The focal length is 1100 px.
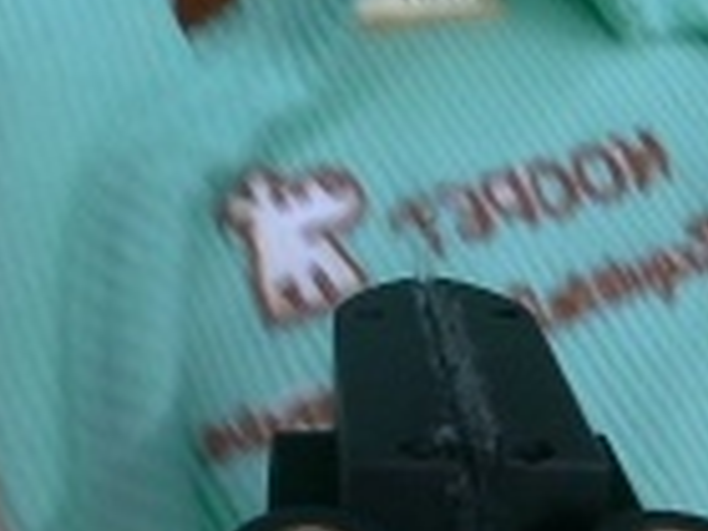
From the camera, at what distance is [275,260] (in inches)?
6.10

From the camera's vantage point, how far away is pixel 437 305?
9.7 centimetres

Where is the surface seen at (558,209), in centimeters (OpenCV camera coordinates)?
(3.1, -0.8, 16.5)

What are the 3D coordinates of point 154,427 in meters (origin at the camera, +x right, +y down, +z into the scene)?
(-0.025, 0.020, 0.138)

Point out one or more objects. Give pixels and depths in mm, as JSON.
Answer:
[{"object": "printed brown lettering", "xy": [472, 214], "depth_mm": 163}]

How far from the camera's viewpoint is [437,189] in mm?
164

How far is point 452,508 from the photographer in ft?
0.239

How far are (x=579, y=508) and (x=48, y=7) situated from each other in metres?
0.120

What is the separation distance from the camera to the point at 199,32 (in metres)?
0.162

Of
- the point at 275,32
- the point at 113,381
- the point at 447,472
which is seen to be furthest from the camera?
the point at 275,32

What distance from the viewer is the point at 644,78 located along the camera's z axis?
0.178 m

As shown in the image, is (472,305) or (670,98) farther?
(670,98)

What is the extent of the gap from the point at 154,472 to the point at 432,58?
0.079 meters

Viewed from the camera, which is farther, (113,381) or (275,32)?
(275,32)

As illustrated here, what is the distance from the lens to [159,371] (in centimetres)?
14.0

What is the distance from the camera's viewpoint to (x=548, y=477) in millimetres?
72

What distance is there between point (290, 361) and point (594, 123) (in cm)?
6.3

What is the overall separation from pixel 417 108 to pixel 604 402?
0.172 ft
